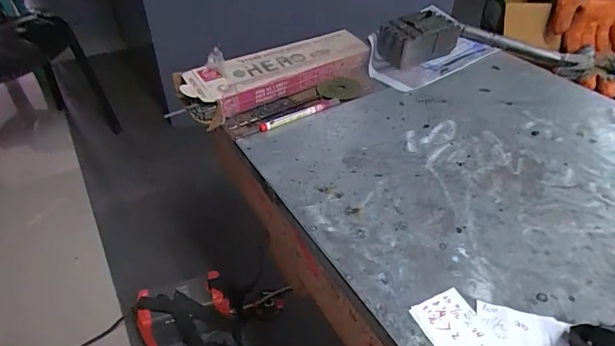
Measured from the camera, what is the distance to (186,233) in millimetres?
1743

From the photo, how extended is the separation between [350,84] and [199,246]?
1276 mm

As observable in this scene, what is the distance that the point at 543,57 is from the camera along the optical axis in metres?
0.768

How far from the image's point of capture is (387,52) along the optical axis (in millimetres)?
757

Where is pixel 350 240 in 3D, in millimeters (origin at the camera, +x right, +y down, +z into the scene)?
(45, 72, 428)

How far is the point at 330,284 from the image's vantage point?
16.89 inches

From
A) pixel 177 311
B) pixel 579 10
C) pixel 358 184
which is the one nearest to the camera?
pixel 358 184

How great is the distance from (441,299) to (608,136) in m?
0.395

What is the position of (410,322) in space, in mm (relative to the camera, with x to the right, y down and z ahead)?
(91, 133, 356)

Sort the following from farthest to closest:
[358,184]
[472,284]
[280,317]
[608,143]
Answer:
1. [280,317]
2. [608,143]
3. [358,184]
4. [472,284]

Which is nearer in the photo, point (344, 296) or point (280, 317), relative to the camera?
point (344, 296)

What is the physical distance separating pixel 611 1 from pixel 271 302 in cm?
103.3

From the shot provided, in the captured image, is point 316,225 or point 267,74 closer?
point 316,225

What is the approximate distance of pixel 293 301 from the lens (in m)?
1.131

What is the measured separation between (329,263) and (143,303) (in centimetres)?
74.0

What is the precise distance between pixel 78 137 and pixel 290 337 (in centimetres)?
141.2

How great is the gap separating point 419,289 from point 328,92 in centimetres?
40.7

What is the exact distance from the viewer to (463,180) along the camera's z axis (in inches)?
19.90

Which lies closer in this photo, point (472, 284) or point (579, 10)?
point (472, 284)

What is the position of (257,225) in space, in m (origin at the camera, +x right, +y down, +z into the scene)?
(-0.212, 0.224, 1.715)

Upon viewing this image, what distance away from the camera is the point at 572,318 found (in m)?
0.361

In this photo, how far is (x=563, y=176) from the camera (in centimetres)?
50.4

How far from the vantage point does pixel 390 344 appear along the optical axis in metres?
0.354
